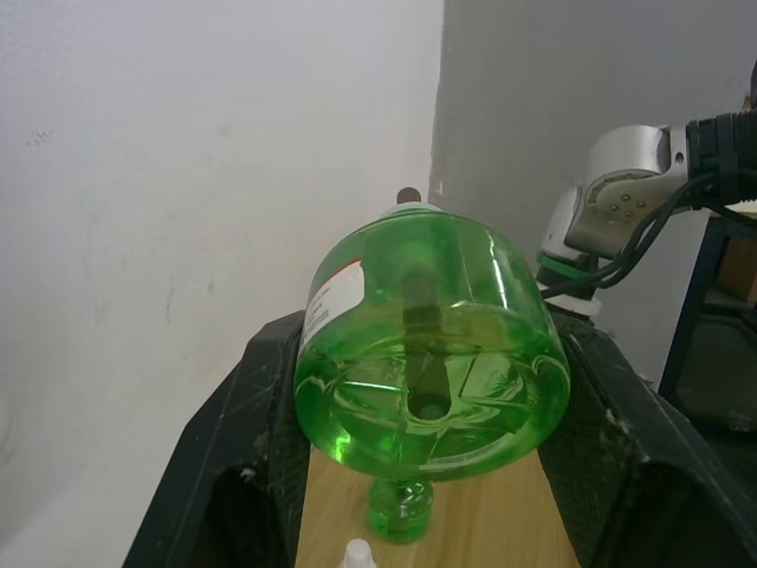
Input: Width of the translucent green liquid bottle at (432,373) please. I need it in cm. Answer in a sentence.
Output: For the translucent green liquid bottle at (432,373), the width is 4.5 centimeters.
